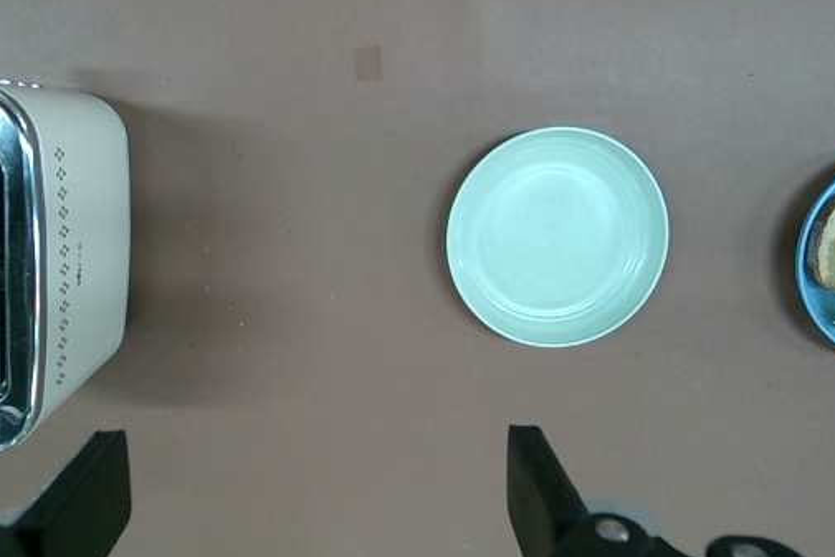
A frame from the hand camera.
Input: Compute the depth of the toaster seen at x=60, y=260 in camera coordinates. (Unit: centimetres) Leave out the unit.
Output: 43.0
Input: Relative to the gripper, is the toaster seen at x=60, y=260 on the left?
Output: Yes.
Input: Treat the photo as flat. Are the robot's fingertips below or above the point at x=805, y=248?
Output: Below.
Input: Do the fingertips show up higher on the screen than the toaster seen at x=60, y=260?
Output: No.
